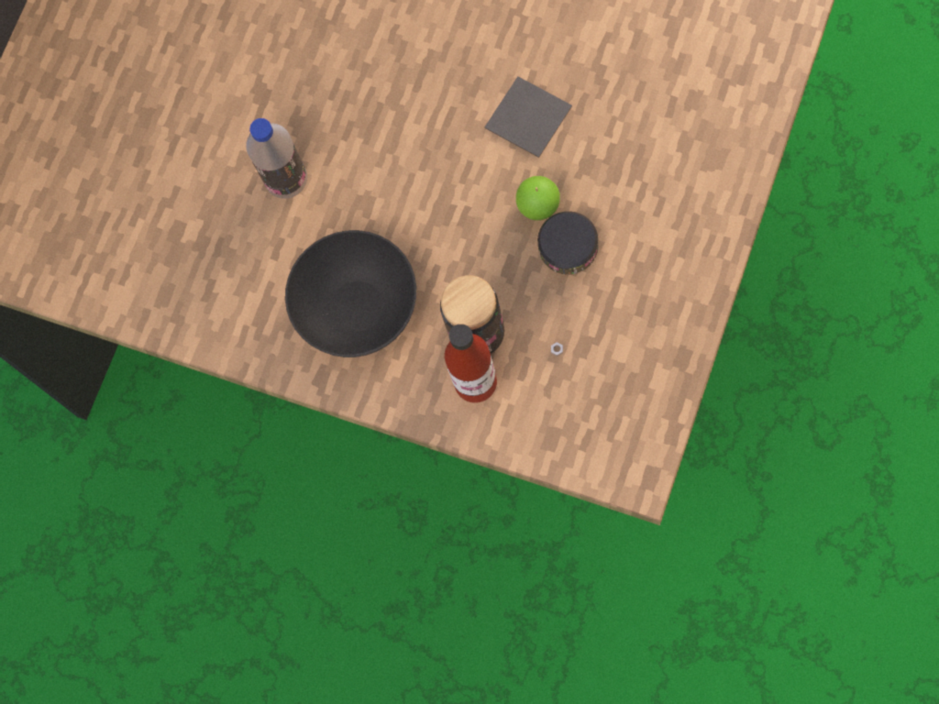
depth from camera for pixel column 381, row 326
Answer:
About 2.41 m
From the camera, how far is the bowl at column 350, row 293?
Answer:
About 2.43 m
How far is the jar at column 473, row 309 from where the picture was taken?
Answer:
About 2.26 m
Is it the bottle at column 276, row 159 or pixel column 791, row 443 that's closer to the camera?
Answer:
The bottle at column 276, row 159
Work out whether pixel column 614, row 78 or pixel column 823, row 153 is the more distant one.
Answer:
Pixel column 823, row 153
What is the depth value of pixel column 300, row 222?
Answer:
About 2.47 m
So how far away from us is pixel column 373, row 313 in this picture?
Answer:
About 2.42 m
